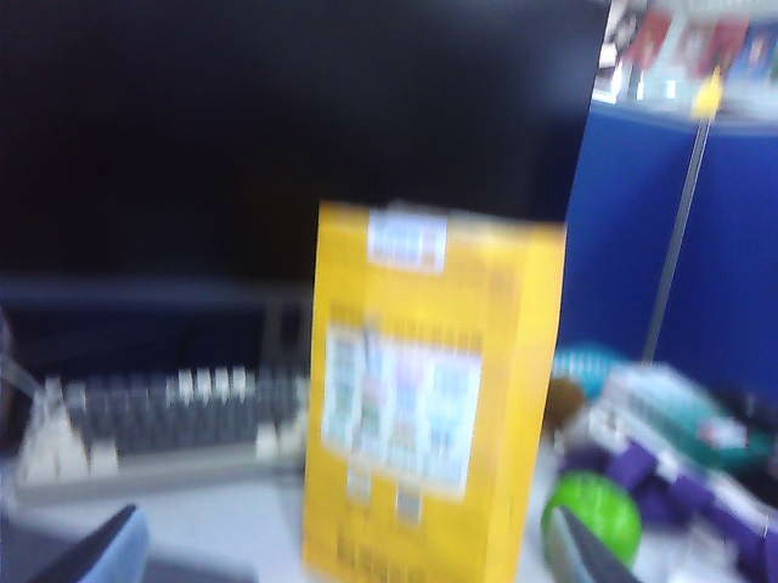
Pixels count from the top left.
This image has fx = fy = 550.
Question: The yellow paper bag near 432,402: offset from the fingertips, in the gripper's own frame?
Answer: 1.1 in right / 6.2 in down / 8.5 in forward.

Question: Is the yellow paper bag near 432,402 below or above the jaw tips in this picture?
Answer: Above.

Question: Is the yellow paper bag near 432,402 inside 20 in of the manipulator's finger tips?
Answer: Yes.

